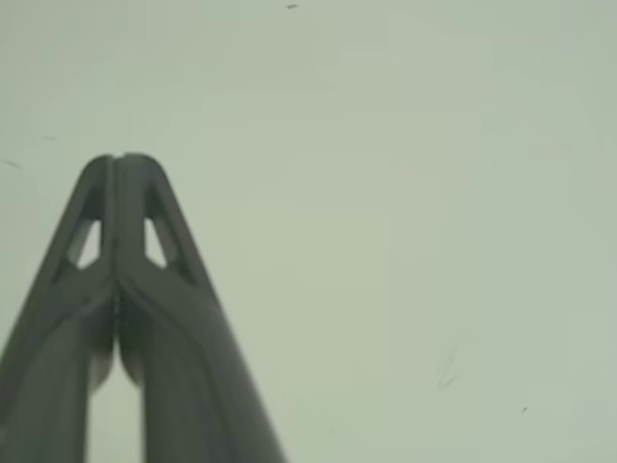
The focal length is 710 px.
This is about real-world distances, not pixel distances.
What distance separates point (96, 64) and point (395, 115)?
0.253 m

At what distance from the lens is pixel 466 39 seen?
58.8 cm

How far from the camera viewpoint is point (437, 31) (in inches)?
22.97

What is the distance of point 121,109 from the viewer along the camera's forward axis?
0.599 metres

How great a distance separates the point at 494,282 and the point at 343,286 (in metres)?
0.133

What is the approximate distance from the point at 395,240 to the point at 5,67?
382 millimetres

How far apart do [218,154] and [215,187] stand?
3.4 centimetres

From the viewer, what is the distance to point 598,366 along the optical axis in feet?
2.612

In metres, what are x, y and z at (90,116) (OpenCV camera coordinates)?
(-0.188, -0.097, 0.600)

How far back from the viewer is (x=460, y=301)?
0.733 metres

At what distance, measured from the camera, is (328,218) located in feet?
2.219

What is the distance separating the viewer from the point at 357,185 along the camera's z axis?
65.8 centimetres

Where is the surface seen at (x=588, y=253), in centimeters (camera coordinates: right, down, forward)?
(23.5, 1.4, 71.4)

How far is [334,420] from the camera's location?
2.595 ft

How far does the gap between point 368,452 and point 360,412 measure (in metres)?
0.059

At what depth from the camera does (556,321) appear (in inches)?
29.84

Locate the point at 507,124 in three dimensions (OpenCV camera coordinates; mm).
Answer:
(156, -90, 633)

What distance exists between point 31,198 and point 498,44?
16.78 inches
